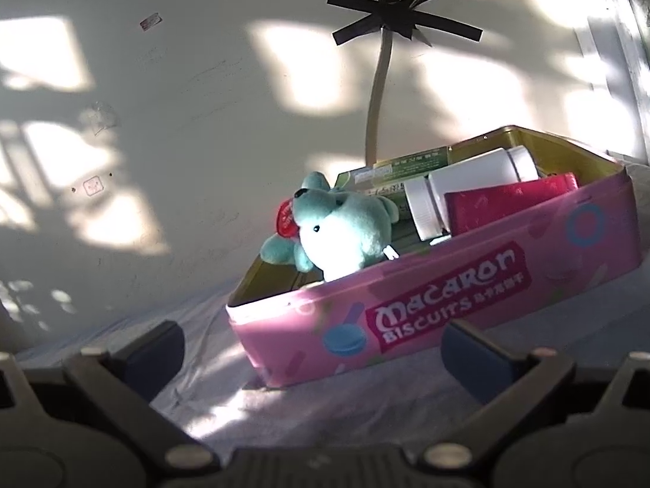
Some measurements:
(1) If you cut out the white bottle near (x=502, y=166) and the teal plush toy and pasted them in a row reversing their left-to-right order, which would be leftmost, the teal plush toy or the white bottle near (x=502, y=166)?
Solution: the white bottle
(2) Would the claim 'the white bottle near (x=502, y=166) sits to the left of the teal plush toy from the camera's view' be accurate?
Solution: no
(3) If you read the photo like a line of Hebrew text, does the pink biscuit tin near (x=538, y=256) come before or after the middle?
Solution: before
